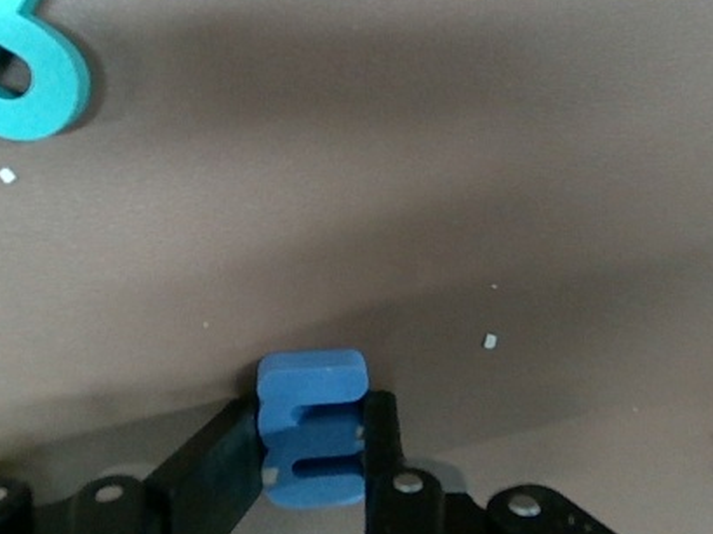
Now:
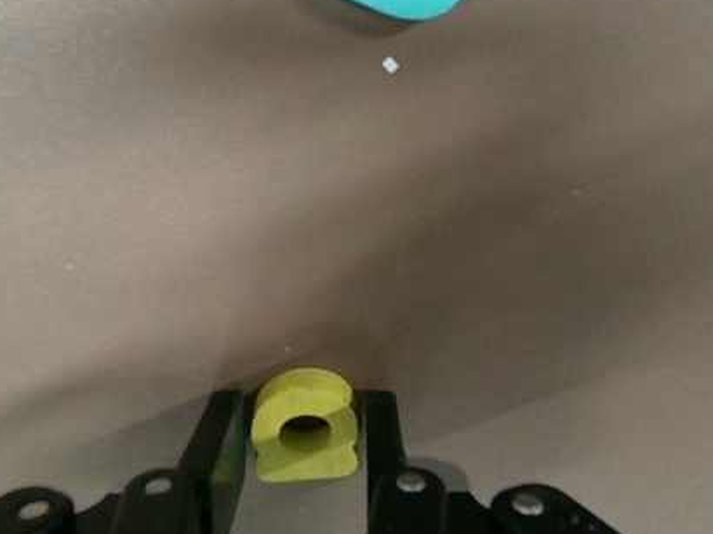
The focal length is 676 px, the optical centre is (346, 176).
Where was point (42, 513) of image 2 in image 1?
on the gripper
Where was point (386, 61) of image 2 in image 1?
[2, 172]
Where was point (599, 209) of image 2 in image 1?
[230, 336]
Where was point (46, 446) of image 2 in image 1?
out of view
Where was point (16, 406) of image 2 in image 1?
out of view
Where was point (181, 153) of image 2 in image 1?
out of view
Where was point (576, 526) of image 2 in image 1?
on the gripper
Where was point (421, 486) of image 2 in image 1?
on the gripper
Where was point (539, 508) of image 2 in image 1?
on the gripper
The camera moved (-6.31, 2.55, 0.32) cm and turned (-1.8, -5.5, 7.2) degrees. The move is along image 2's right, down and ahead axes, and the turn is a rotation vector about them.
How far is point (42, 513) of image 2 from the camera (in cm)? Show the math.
Same point in image 1: it moves with the camera, so can't triangulate
Depth ≈ 10.7 cm
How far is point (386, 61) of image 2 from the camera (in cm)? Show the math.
Same point in image 1: (2, 172)
Lens distortion: small
With the camera's turn undone = (2, 172) rotated by (1.8, 5.5, -7.2) degrees = (81, 189)
Parallax in x = 81 - 386 = -305 px
Pixels from centre = 81 - 346 = -265 px
Depth = (focal length * move right - pixels from centre * move ahead) / parallax = (676 * (-6.31) - (-265) * 0.32) / (-305) = (-4265.56 - (-84.8)) / (-305) = -4180.76 / (-305) = 13.7 cm
